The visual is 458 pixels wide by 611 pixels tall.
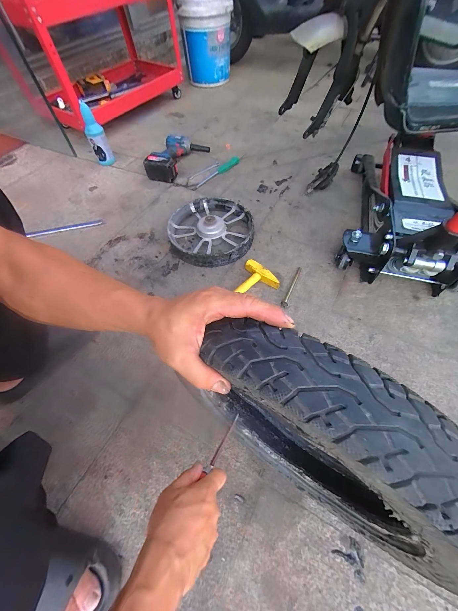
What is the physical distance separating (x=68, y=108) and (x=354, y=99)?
1279mm

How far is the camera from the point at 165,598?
0.22 meters

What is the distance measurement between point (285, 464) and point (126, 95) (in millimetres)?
1681

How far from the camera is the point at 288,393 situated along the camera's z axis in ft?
0.54

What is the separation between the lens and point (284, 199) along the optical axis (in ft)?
2.78

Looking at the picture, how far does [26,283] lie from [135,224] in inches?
24.19

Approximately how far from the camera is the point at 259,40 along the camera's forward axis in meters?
1.68

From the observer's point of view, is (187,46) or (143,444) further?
(187,46)

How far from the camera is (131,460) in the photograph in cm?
45.6

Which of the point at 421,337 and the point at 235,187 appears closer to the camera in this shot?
the point at 421,337

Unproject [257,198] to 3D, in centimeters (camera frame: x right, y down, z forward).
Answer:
(10.2, -38.5, 86.3)

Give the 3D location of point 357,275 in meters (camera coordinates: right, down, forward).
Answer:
(0.348, -0.081, 0.650)

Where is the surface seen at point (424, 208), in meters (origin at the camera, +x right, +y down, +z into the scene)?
(0.461, -0.228, 0.566)

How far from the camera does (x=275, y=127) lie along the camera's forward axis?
1118mm

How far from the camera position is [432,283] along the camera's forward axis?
1.888 feet

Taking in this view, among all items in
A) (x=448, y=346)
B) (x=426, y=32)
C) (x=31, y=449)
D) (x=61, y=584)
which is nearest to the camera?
(x=31, y=449)

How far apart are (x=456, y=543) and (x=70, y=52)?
1937mm

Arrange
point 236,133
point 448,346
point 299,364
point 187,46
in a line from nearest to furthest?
point 299,364
point 448,346
point 236,133
point 187,46

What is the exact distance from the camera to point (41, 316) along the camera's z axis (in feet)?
0.87

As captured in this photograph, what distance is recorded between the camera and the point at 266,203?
848mm

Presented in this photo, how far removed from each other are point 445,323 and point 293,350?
602 millimetres

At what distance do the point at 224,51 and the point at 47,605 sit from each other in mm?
1963

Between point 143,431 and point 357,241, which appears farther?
point 357,241
